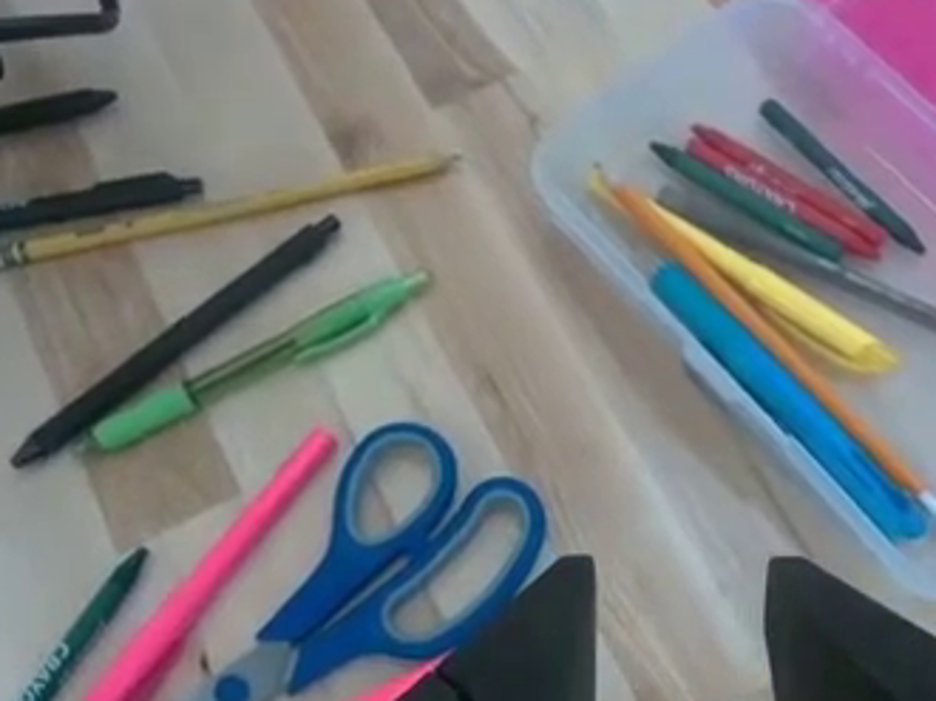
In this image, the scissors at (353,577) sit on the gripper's left.
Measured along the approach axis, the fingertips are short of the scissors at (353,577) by 17.7 cm.
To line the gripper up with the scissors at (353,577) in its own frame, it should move 9.2 cm left and 9.8 cm down.
